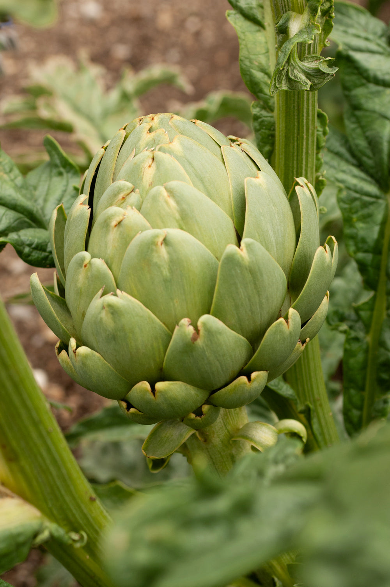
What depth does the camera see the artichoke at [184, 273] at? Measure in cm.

Its depth is about 27.9 cm.

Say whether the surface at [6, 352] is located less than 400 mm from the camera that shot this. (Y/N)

Y

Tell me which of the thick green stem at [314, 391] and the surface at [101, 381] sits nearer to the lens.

The surface at [101, 381] is in front.

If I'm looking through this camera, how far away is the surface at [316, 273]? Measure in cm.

It's about 29.2 cm away.

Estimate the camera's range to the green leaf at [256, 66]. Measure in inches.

Roughly 13.8 in.

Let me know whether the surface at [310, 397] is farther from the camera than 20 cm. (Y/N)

Y

